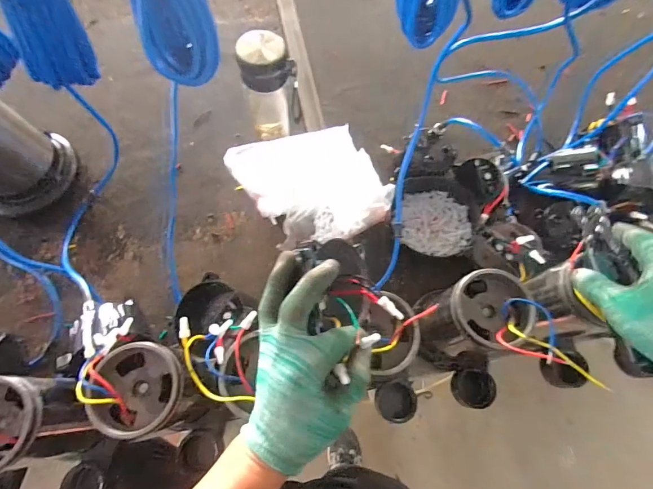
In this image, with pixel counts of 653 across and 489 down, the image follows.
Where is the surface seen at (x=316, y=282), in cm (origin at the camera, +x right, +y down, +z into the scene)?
(-0.8, 3.2, 30.8)

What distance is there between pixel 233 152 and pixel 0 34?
0.982ft

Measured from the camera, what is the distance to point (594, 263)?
398 mm

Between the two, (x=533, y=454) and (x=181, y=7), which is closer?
(x=181, y=7)

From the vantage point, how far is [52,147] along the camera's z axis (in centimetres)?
60.1

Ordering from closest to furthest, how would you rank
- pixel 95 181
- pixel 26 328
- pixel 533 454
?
pixel 26 328
pixel 95 181
pixel 533 454

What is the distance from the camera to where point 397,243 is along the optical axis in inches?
22.69

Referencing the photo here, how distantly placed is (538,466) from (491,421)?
0.553ft

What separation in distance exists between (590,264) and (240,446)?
15.83 inches

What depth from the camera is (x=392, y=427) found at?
122.7 centimetres

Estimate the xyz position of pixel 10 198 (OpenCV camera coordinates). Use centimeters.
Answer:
(-49.2, -7.2, 57.8)

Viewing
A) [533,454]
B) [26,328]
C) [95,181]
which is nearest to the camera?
[26,328]

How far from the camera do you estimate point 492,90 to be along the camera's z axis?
0.741 meters

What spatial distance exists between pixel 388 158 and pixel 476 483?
43.33 inches

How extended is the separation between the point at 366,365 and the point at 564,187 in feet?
1.587

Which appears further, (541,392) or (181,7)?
(541,392)

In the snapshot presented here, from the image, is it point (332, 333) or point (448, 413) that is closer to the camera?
point (332, 333)

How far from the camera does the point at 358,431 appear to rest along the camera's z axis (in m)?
1.212

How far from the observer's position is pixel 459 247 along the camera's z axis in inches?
23.68

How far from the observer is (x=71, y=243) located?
60.1 cm

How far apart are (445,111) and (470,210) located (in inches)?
9.22

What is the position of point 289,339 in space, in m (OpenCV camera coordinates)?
(-0.030, 0.078, 0.306)

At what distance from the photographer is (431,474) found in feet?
3.888
